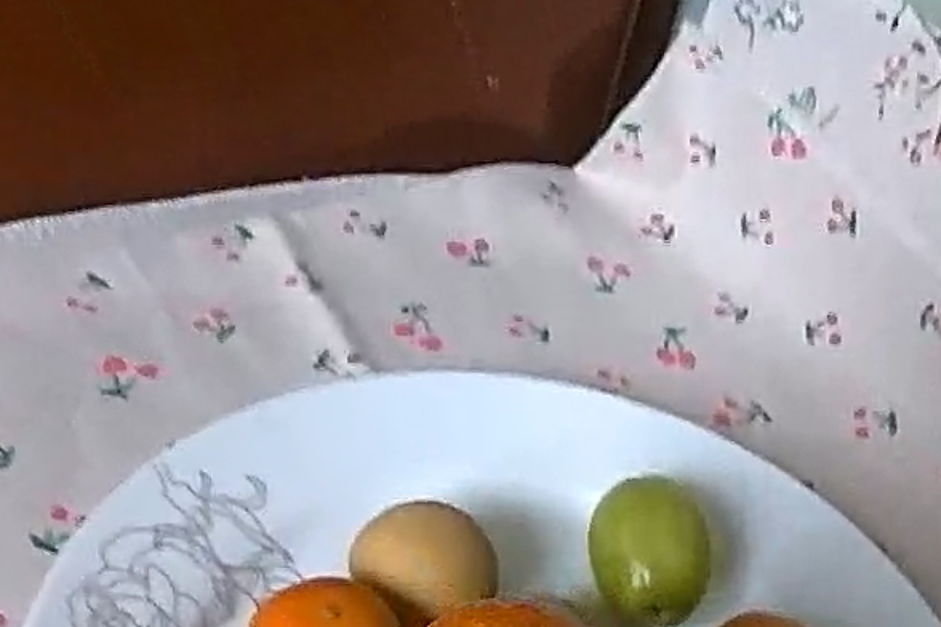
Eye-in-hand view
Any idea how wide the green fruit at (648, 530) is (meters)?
Close to 0.027 m.
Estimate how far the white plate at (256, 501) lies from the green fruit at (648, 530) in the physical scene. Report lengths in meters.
Approximately 0.086 m.
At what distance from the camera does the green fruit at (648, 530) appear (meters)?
0.255 m or so.
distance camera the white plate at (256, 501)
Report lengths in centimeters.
I'd say 25.9 cm.
